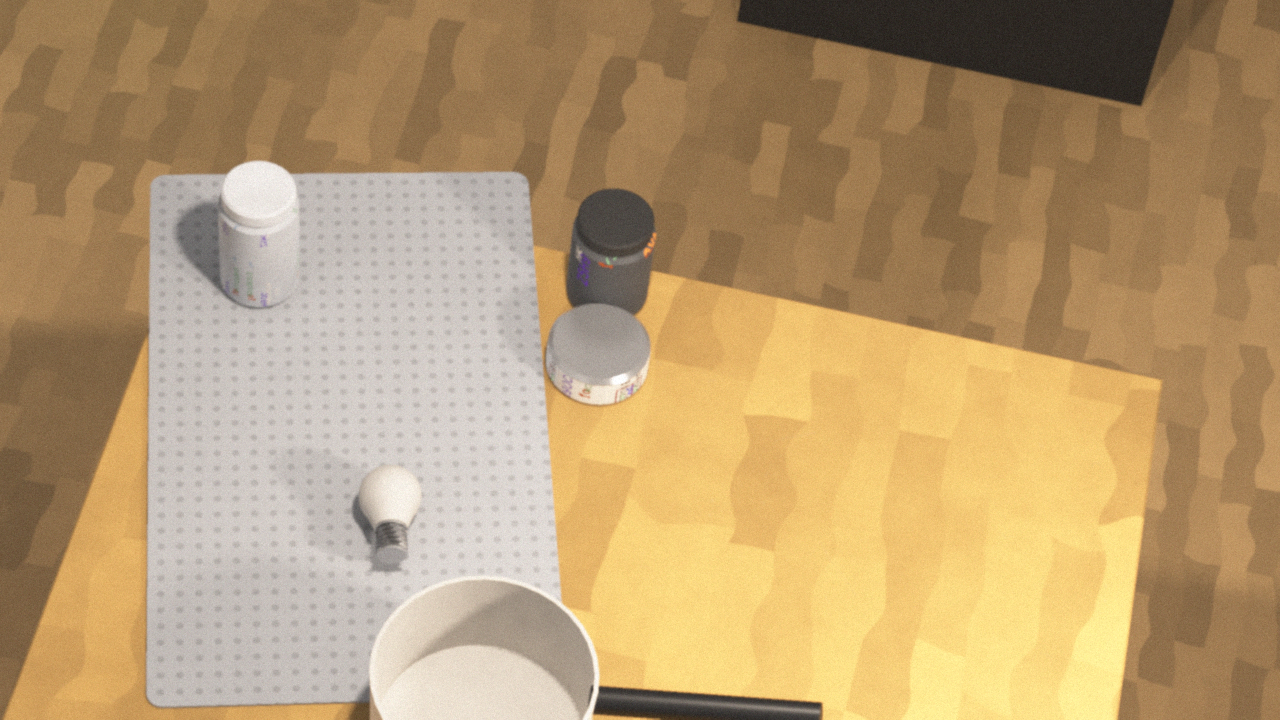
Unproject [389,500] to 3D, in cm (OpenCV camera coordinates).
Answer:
(-19.7, 11.0, 258.3)

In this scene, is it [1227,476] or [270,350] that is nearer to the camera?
[270,350]

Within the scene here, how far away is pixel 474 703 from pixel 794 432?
375 millimetres

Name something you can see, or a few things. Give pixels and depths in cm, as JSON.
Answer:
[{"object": "bulb", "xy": [390, 509], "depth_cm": 258.2}, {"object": "jar", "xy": [258, 234], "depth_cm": 265.5}]

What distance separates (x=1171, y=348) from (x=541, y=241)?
0.70 metres

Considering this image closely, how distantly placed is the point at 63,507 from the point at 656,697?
1.12m

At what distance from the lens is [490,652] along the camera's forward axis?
2.56 m

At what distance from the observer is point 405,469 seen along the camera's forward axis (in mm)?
2605

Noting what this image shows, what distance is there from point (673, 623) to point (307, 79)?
131.9cm

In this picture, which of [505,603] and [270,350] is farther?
[270,350]

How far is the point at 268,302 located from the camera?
2.73m

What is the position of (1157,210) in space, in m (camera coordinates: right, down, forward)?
(0.586, -0.169, 3.726)

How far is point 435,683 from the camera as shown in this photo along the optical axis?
99.77 inches

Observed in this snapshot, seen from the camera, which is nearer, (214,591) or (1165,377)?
(214,591)

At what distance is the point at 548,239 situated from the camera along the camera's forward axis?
362.6 cm

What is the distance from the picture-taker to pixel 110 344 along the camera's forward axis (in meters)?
3.49

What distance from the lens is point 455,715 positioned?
2.52 metres

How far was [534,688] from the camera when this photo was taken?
99.96 inches
